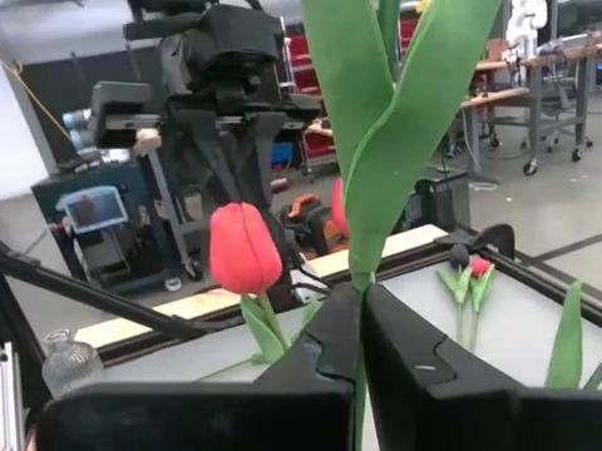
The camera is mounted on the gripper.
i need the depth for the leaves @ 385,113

~88 mm

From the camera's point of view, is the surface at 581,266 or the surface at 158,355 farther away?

the surface at 581,266

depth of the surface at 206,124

~297 mm

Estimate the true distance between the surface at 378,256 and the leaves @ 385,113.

~37 mm

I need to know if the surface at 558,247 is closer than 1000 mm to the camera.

no

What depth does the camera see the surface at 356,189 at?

~97 mm

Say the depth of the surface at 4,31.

~4179 mm

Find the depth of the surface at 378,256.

~105 mm

